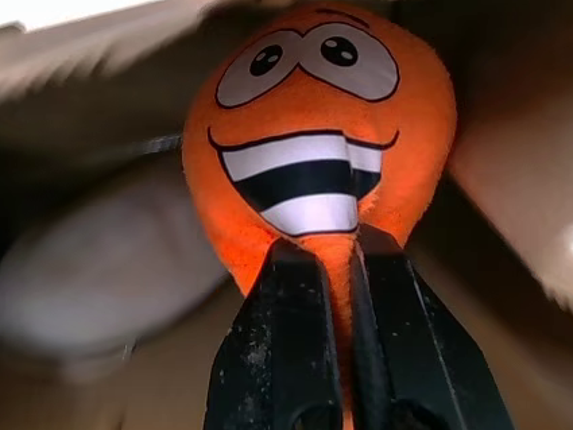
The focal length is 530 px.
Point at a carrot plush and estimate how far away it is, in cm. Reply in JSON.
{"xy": [320, 131], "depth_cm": 9.7}
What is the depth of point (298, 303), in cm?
7.2
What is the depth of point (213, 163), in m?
0.109
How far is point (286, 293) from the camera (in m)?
0.073
